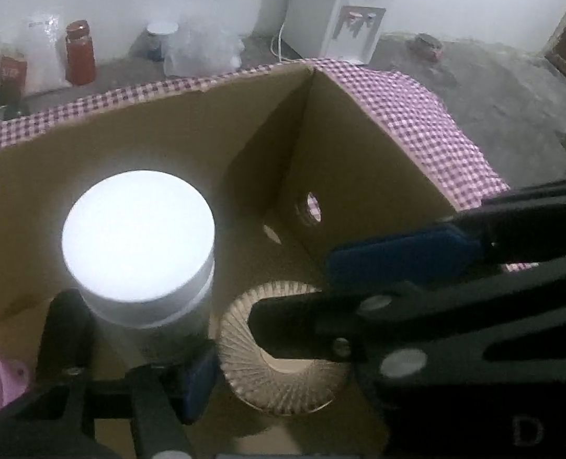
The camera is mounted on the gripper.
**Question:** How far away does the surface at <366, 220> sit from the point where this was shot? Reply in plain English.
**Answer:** Maybe 19.4cm.

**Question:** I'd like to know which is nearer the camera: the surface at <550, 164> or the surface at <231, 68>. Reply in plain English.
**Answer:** Pretty sure it's the surface at <231, 68>.

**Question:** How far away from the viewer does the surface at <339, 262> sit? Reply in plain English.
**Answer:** About 10.1cm from the camera.

